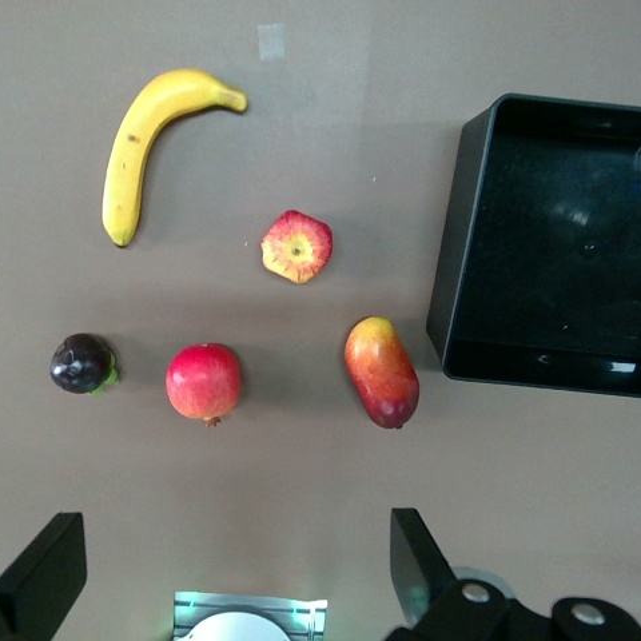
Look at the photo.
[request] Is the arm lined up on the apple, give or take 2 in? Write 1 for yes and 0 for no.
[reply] 0
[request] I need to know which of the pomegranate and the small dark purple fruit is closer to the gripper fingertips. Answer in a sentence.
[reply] Looking at the pomegranate and the small dark purple fruit, the one closer to the robot's fingers is the pomegranate.
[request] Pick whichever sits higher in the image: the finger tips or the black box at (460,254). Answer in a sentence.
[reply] In the image, the black box at (460,254) appears higher than the finger tips.
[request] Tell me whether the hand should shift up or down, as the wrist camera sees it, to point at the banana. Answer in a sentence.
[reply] Seen from the hand camera, aiming at the banana calls for a shift up.
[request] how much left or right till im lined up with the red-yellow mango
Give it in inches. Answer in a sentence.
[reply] The arm's lateral step to align the jaws with the red-yellow mango is 4.6 in to the right.
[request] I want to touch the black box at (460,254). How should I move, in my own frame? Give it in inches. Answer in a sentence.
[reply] The end effector reaches the black box with its fingertips after moving 6.9 in to the right, 3.9 in up and 11.9 in forward.
